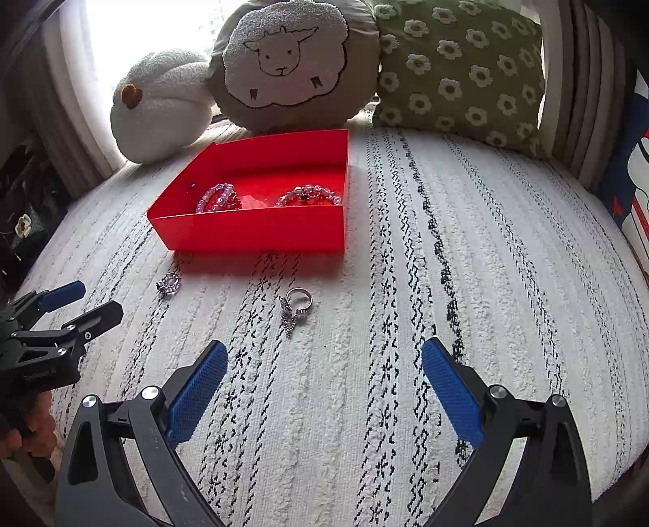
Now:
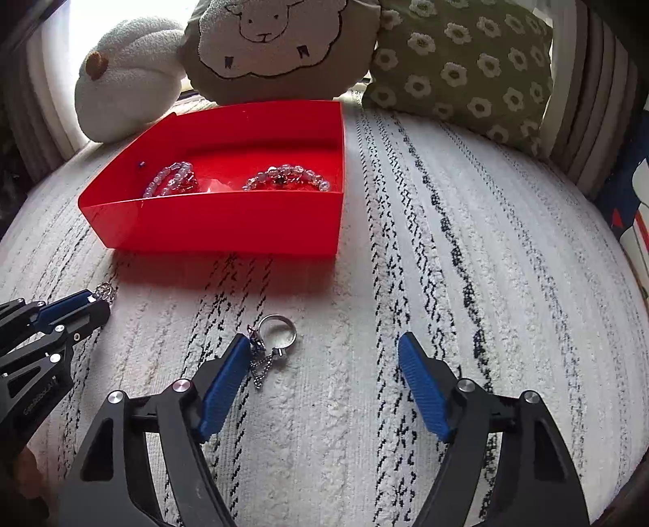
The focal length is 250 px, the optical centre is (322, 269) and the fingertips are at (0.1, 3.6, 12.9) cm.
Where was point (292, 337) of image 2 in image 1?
[312, 302]
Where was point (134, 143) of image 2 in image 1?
[185, 169]
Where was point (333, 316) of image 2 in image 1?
[341, 289]
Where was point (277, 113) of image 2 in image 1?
[298, 142]
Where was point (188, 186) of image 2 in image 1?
[232, 203]
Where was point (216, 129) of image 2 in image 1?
[250, 156]
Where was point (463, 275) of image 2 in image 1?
[442, 261]
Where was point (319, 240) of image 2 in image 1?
[332, 240]
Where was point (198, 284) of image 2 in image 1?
[246, 272]
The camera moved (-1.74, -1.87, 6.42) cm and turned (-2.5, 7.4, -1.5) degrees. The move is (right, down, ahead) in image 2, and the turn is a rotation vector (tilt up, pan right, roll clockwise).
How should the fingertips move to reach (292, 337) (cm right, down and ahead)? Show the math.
Match in image 1: (312, 302)
Lens distortion: small
Corrected for the turn = (312, 302) rotated by (2.5, -7.4, 1.5) degrees = (279, 291)
Parallax in y = 291 − 337 = -46 px
Pixels from centre = 291 − 269 = 22 px
Depth = (focal length × move down − pixels from centre × move ahead) / parallax = (250 × (-1.87) − 22 × 6.42) / (-46) = (-467.5 − 141.24) / (-46) = -608.74 / (-46) = 13.2 cm
Right of the camera = (x − centre x) × depth / focal length = (292 − 322) × 13.2 / 250 = -1.6 cm
Down from the camera = (y − centre y) × depth / focal length = (337 − 269) × 13.2 / 250 = 3.6 cm
From the fingertips = (right, down, depth) − fingertips = (-1.6, 3.6, 13.2) − (0.1, 3.6, 12.9) = (-1.7, 0.0, 0.3) cm
If I closed now, would that point be between the fingertips? yes
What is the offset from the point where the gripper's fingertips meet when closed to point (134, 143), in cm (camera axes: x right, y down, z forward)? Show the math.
Match in image 1: (185, 169)
Lens distortion: too large to triangulate
Depth ≈ 16.8 cm
Right of the camera ≈ -18.4 cm
Down from the camera ≈ -12.3 cm
From the fingertips = (right, down, depth) − fingertips = (-18.4, -12.3, 16.8) − (0.1, 3.6, 12.9) = (-18.5, -15.9, 3.9) cm
If I closed now, would that point be between the fingertips? no
